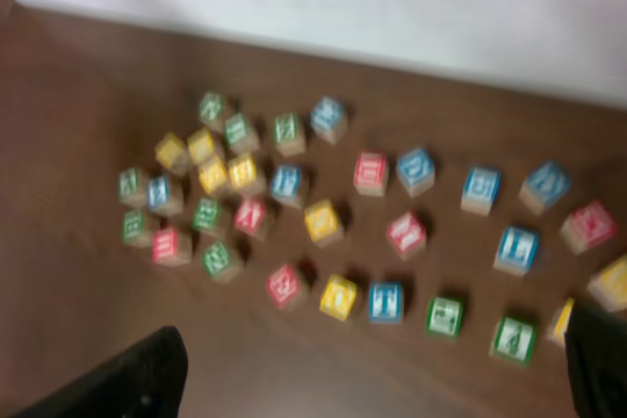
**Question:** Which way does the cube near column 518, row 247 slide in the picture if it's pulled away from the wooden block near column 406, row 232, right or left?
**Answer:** Right.

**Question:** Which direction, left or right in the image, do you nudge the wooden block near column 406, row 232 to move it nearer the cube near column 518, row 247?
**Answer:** Right.

